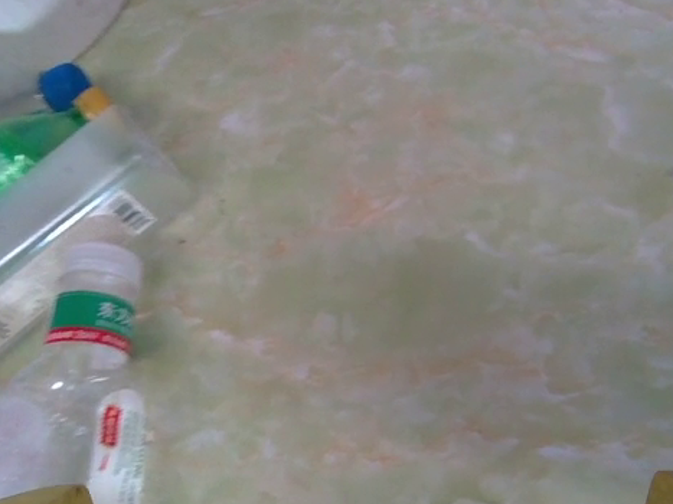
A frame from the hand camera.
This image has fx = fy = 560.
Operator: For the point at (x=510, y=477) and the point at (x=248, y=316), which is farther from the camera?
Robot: the point at (x=248, y=316)
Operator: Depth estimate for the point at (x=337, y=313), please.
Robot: 11.4 inches
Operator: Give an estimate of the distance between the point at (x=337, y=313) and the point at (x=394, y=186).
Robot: 3.1 inches
